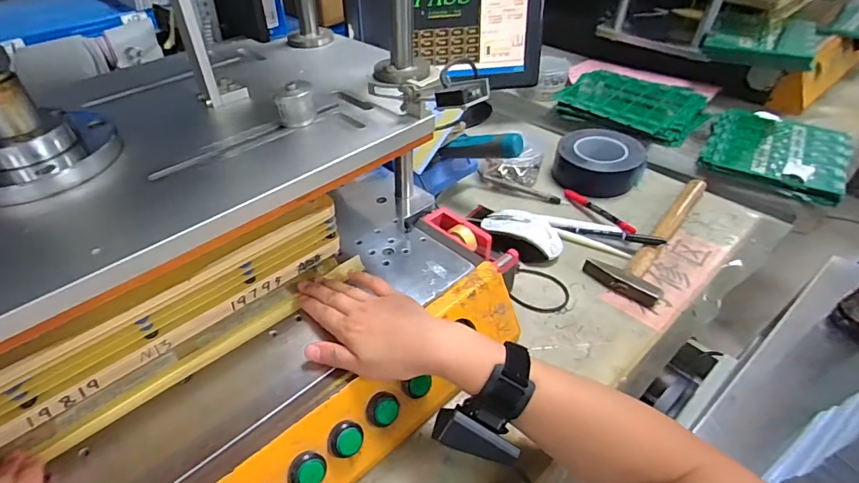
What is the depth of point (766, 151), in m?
0.755
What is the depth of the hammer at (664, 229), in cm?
63.4
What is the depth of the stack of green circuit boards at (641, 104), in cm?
90.7
